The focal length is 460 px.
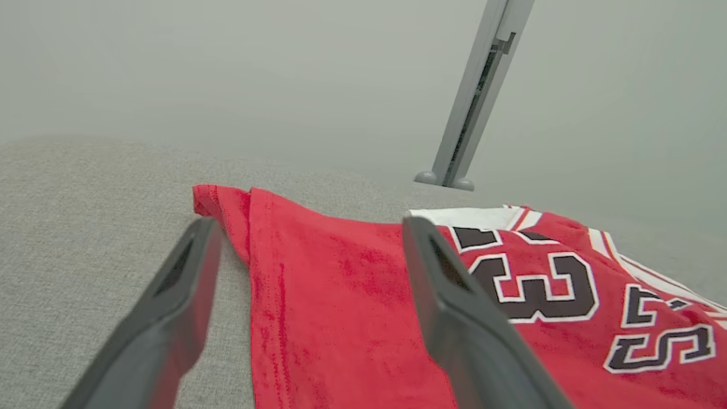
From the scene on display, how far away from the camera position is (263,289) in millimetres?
279

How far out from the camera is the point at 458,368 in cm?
7.7

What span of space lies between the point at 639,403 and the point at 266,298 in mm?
231

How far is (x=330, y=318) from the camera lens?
0.933ft

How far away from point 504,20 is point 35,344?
77.6cm

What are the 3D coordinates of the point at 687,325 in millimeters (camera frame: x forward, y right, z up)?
(302, 205, -77)

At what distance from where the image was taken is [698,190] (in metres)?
0.938

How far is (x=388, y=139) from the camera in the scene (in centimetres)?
86.0

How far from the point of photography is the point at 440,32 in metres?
0.767

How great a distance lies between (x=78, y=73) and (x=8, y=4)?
153 millimetres

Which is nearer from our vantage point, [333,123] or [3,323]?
[3,323]

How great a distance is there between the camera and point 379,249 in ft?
1.042

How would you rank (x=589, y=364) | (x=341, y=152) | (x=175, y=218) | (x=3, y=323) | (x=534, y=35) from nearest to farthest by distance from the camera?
(x=3, y=323)
(x=589, y=364)
(x=175, y=218)
(x=534, y=35)
(x=341, y=152)

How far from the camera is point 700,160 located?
90.3 centimetres

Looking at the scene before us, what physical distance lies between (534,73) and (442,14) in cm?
19.2

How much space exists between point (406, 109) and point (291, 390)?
66.4cm

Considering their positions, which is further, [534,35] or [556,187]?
[556,187]

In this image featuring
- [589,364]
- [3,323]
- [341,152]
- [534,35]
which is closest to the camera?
[3,323]

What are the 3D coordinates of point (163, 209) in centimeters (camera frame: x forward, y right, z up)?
(35.7, -16.2, -0.4)

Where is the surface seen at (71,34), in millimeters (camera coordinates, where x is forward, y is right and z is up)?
(738, -505, 297)

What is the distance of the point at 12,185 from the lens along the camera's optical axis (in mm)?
355

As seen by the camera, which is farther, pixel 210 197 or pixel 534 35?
pixel 534 35

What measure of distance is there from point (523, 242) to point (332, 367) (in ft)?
0.498
